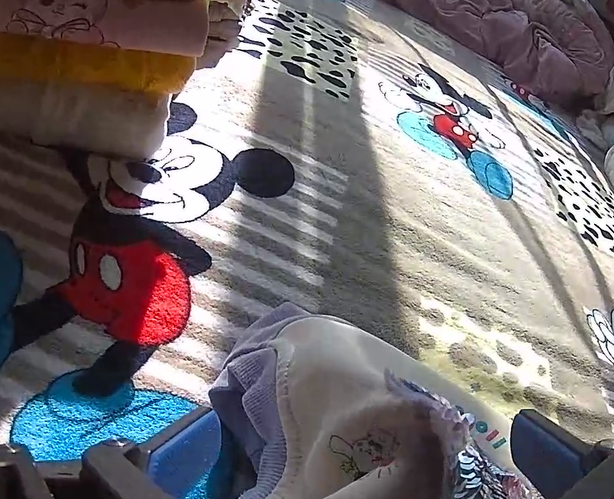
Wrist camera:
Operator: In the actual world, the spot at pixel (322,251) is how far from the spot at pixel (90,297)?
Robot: 17 cm
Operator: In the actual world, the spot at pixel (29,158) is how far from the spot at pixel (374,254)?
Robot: 27 cm
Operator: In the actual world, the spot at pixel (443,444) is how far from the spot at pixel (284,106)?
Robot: 42 cm
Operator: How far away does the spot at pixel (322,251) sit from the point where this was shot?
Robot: 37 cm
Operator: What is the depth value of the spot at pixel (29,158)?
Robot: 31 cm
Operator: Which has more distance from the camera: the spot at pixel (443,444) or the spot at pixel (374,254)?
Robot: the spot at pixel (374,254)
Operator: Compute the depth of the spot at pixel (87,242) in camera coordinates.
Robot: 28 cm
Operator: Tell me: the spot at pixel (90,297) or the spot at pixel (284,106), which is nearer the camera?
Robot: the spot at pixel (90,297)
